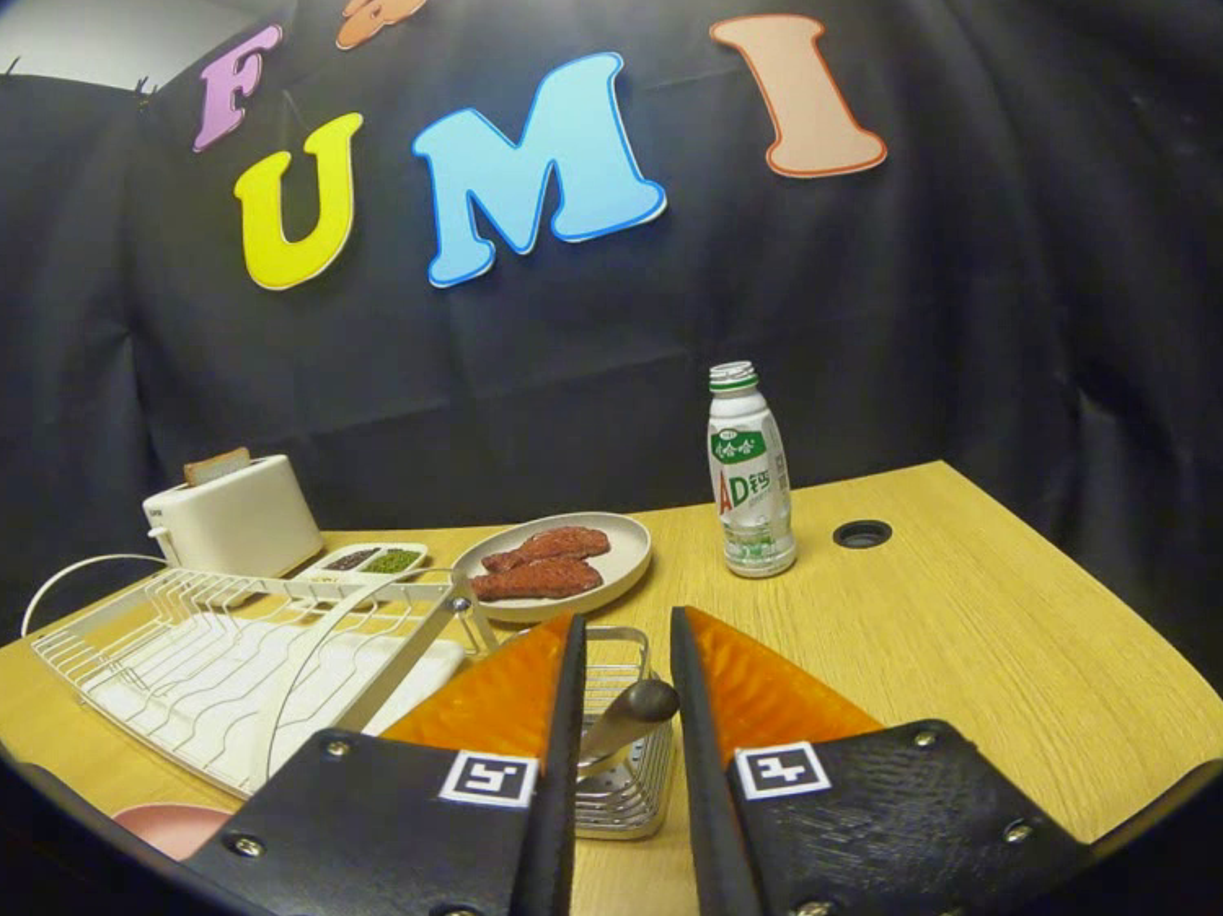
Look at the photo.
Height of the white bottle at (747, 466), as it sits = 18.8 centimetres
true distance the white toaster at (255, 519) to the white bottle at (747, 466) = 58.9 centimetres
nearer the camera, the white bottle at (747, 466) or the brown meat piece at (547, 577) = The white bottle
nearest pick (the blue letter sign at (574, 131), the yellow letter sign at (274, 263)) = The blue letter sign
